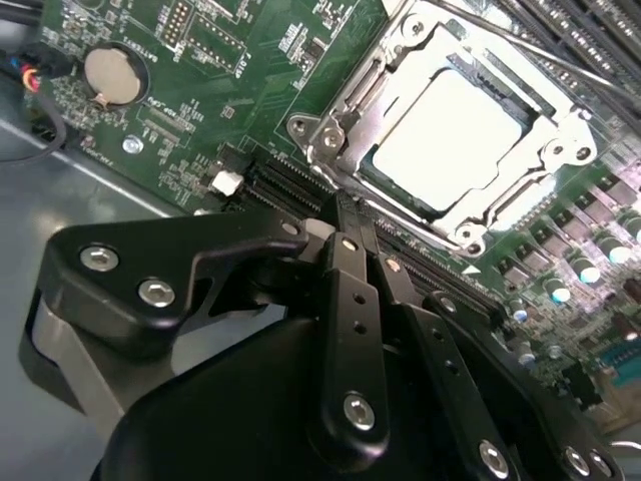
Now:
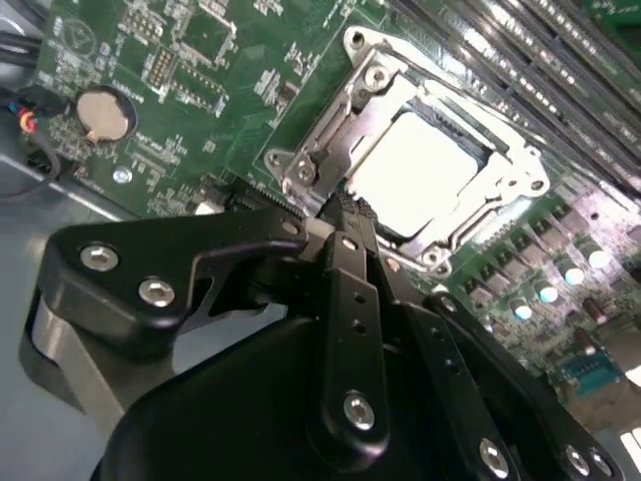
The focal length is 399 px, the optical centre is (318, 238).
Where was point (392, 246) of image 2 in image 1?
[422, 221]
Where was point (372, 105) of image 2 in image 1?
[408, 62]
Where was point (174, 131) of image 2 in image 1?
[190, 95]
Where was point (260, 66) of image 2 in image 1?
[286, 19]
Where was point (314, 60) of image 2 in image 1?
[346, 12]
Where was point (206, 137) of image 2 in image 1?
[225, 102]
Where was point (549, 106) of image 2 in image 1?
[602, 63]
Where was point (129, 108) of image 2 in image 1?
[141, 69]
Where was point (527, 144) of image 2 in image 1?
[575, 107]
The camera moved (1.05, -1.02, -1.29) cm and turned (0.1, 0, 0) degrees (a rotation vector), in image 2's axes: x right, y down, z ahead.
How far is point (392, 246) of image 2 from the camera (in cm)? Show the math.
In image 1: (422, 221)
Lens distortion: small
With the camera's turn undone = (422, 221) rotated by (-0.1, 0, 0) degrees = (422, 222)
Shift in x = 422 - 392 = 30 px
Pixels from centre = 422 - 318 = 104 px
Depth = (focal length * move right - pixels from centre * move ahead) / shift = (399 * 1.05 - 104 * (-1.29)) / 30 = (418.95 - (-134.16)) / 30 = 553.11 / 30 = 18.4 cm
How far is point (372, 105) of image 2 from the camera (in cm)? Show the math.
In image 1: (408, 62)
Lens distortion: small
With the camera's turn undone = (408, 62) rotated by (-0.1, 0, 0) degrees = (408, 63)
Shift in y = 63 - 105 = -42 px
Pixels from centre = 63 - 238 = -175 px
Depth = (focal length * move down - pixels from centre * move ahead) / shift = (399 * (-1.02) - (-175) * (-1.29)) / (-42) = (-406.98 - 225.75) / (-42) = -632.73 / (-42) = 15.1 cm
